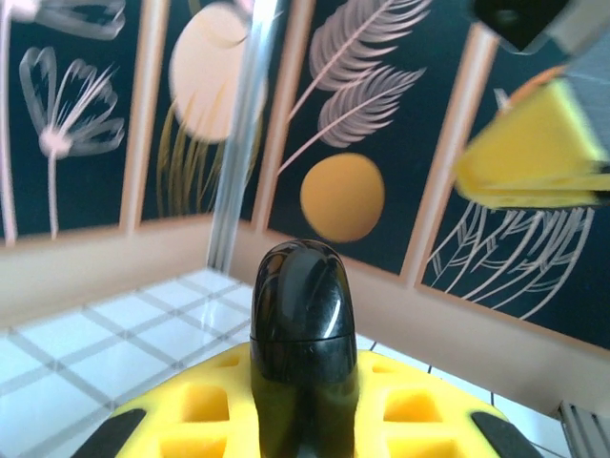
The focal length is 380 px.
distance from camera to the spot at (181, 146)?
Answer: 70.7 cm
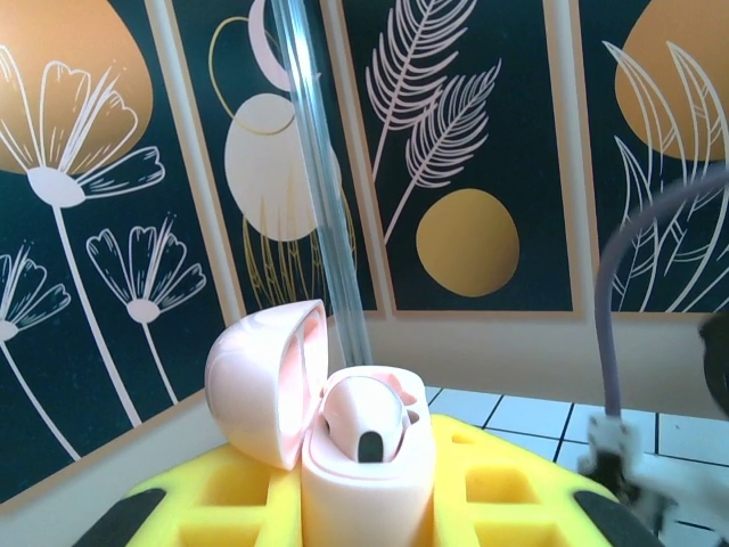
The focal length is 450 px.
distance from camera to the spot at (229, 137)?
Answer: 69.2 cm
